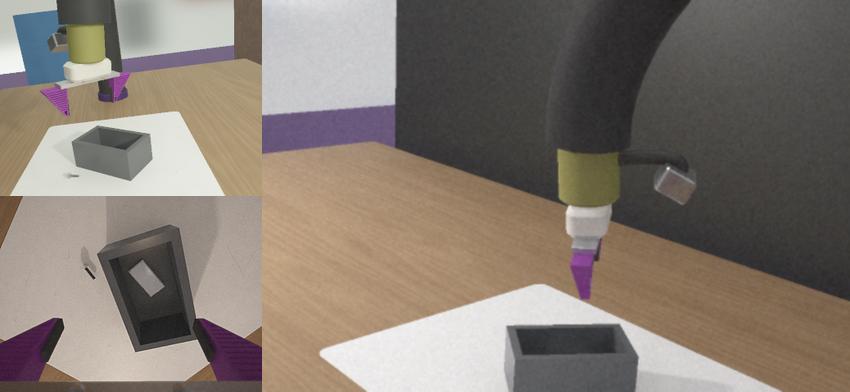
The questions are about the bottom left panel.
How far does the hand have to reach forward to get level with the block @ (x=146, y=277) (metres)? 0.089 m
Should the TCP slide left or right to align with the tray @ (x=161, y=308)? Right
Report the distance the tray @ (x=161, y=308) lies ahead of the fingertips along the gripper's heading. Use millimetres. 96 mm
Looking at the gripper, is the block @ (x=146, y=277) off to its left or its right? Right
